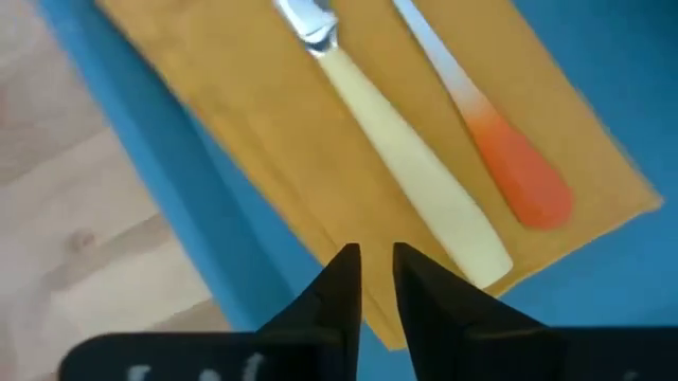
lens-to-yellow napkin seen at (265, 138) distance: 13.6 centimeters.
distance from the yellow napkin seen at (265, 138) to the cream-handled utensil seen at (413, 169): 5.9 centimeters.
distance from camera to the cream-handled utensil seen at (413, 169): 12.6 centimeters.
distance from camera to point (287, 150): 13.6 centimeters.
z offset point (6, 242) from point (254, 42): 4.1 centimeters.
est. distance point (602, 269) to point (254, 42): 16.6 centimeters.
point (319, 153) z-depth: 13.5 centimeters.
